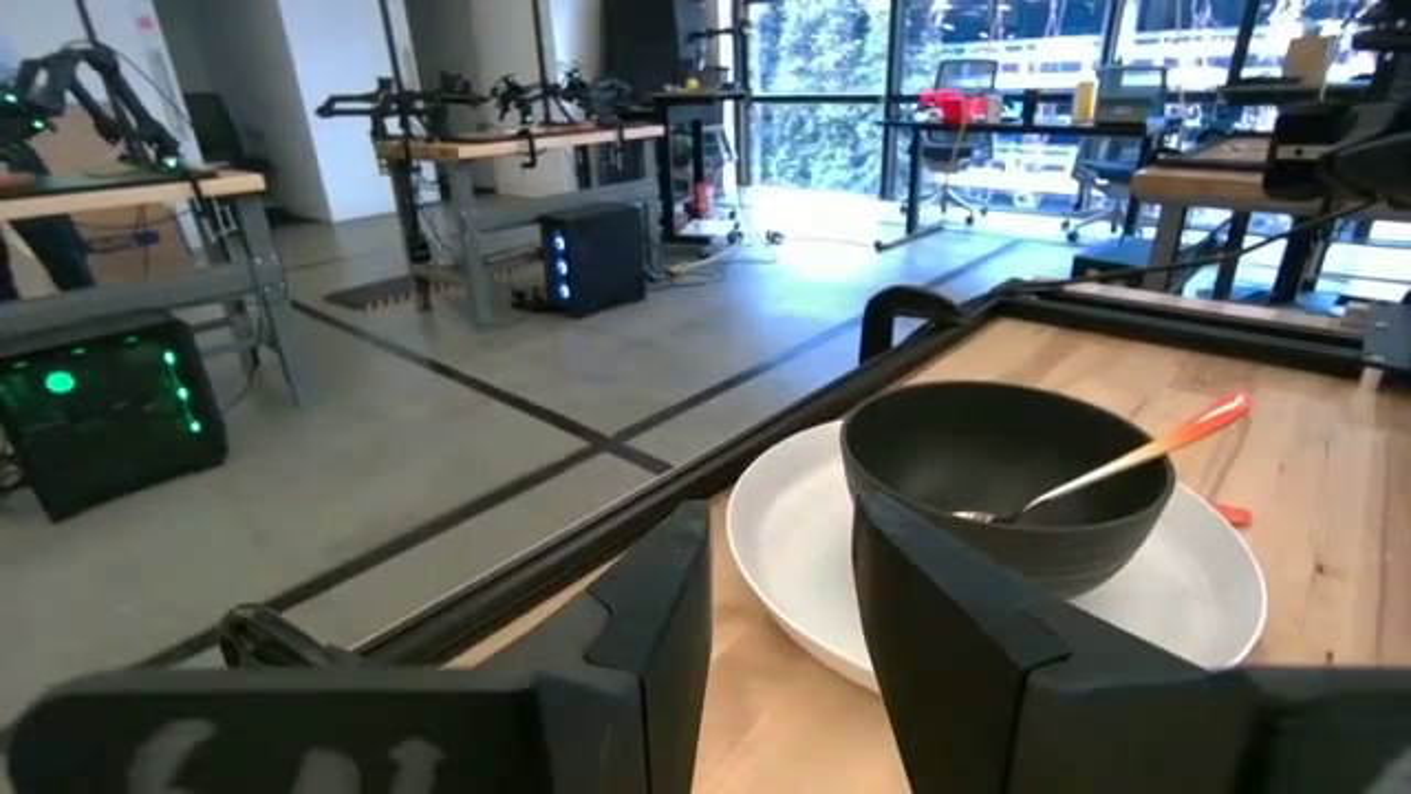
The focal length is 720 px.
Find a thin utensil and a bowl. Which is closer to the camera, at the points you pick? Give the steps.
Thin utensil: pixel (1193, 433), depth ≈ 31.7 cm
Bowl: pixel (957, 444), depth ≈ 39.0 cm
Comparison: 31.7 < 39.0
Closer: thin utensil
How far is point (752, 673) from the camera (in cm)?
31.2
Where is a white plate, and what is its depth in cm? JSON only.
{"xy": [1187, 598], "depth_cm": 33.6}
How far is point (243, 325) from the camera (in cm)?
260.9
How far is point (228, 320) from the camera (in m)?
2.616
